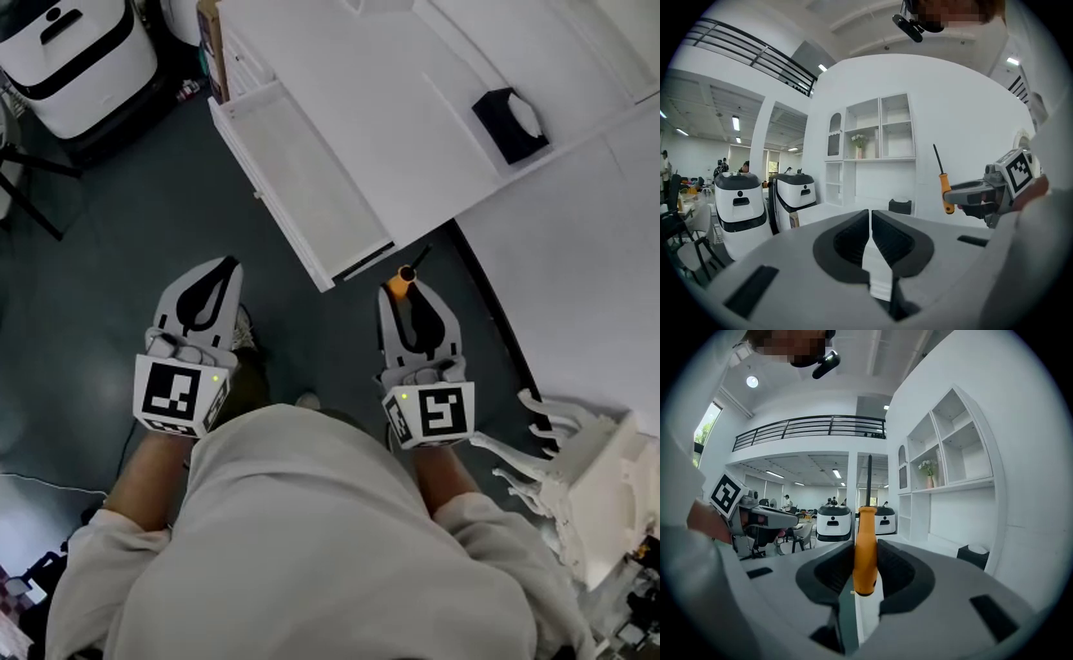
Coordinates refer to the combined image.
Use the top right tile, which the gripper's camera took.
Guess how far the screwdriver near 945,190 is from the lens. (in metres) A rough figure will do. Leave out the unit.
0.18
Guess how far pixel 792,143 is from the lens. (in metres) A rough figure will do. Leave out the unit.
4.29
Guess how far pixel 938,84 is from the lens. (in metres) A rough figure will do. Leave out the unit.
0.79
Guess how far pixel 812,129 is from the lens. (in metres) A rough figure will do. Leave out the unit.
1.65
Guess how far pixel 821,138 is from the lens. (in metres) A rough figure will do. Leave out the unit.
1.49
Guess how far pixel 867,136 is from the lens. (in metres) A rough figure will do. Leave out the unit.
1.09
